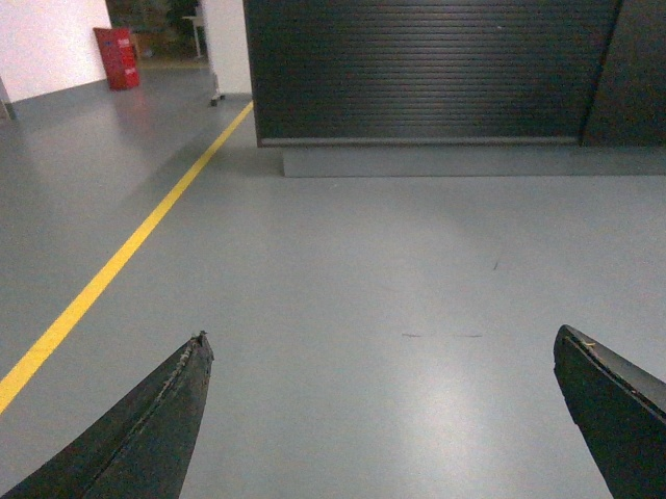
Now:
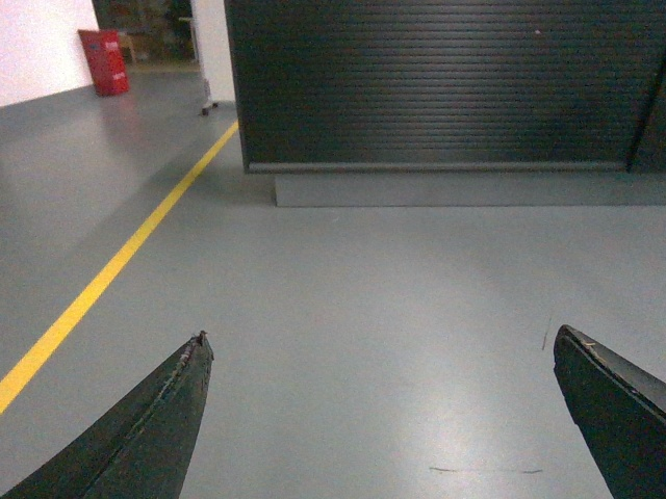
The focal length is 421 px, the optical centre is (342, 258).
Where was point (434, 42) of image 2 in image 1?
[416, 35]
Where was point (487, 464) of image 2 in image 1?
[450, 339]
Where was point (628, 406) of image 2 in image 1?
on the gripper
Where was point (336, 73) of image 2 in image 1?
[335, 61]
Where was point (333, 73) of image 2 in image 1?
[333, 61]
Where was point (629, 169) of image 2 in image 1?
[580, 144]
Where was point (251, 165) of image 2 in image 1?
[263, 141]
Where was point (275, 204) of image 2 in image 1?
[283, 175]
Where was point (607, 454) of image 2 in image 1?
on the gripper
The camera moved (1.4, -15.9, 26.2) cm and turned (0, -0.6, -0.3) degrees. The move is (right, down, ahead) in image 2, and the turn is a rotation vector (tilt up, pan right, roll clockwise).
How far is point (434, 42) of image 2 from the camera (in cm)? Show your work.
Same point in image 1: (416, 35)
Lens distortion: small
With the camera's turn undone = (416, 35) rotated by (0, 0.6, 0.3) degrees = (422, 35)
Parallax in x = 422 - 434 = -12 px
Pixels from centre = 422 - 342 = 80 px
Depth = (focal length · move right - pixels from centre · move ahead) / parallax = (421 · 1.4 - 80 · 26.2) / (-12) = (589.4 - 2096) / (-12) = -1506.6 / (-12) = 125.5 cm
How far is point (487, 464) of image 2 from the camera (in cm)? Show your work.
Same point in image 1: (450, 339)
Lens distortion: small
With the camera's turn undone = (450, 339) rotated by (0, 0.6, 0.3) degrees = (454, 340)
Parallax in y = 340 - 464 = -124 px
Pixels from centre = 340 - 258 = 82 px
Depth = (focal length · move down - pixels from centre · move ahead) / parallax = (421 · (-15.9) - 82 · 26.2) / (-124) = (-6693.9 - 2148.4) / (-124) = -8842.3 / (-124) = 71.3 cm
